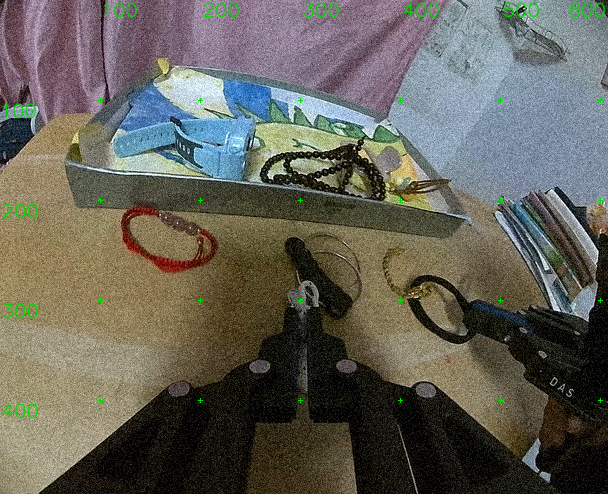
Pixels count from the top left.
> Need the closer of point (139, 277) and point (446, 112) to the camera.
point (139, 277)
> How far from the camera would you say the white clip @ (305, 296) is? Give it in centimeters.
13.4 centimetres
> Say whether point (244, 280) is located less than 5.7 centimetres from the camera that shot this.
no
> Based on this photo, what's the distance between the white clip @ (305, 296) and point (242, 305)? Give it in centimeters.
3.4 centimetres
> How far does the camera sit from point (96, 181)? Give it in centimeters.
11.1 centimetres
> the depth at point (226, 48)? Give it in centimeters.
54.6 centimetres
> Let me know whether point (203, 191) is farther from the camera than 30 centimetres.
no
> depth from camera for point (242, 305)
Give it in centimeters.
13.1 centimetres
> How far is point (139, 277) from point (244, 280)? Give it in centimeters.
6.0 centimetres
